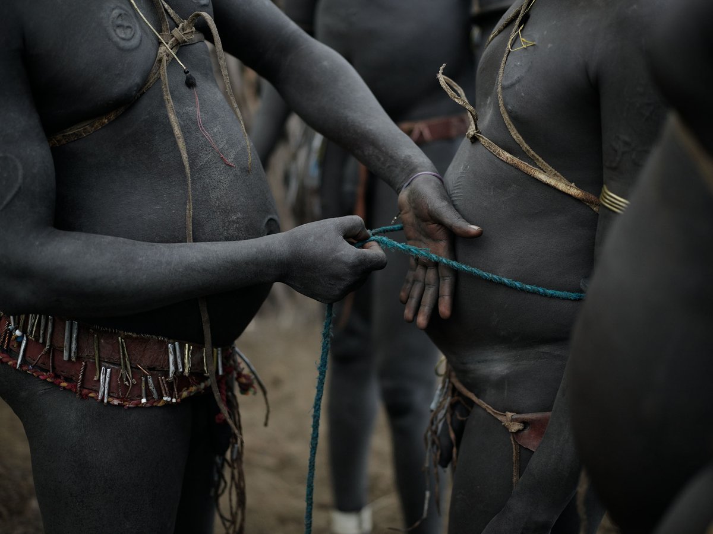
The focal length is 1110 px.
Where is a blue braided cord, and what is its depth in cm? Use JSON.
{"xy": [463, 267], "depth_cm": 136.0}
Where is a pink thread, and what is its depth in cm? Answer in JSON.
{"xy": [206, 132], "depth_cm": 137.1}
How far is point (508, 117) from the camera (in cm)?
133.6
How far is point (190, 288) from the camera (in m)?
1.285
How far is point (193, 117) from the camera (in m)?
1.364
